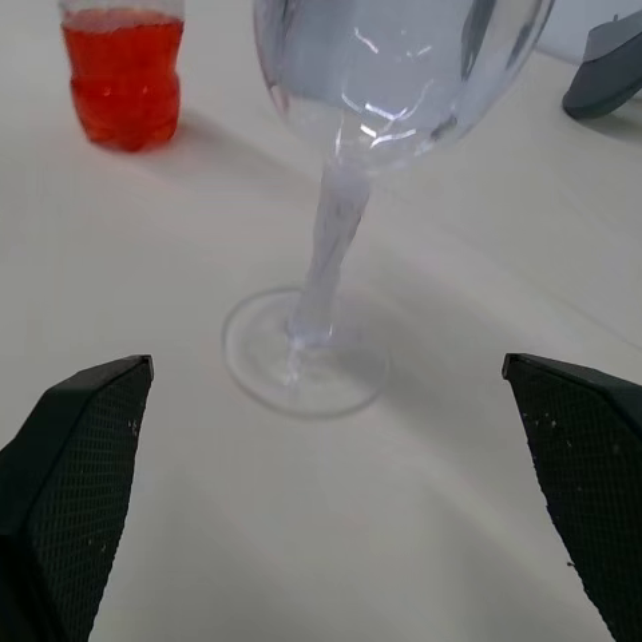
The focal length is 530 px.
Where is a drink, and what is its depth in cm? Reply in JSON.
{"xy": [125, 50], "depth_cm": 26.3}
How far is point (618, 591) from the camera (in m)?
0.07
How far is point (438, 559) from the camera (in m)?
0.14
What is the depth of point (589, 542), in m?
0.07
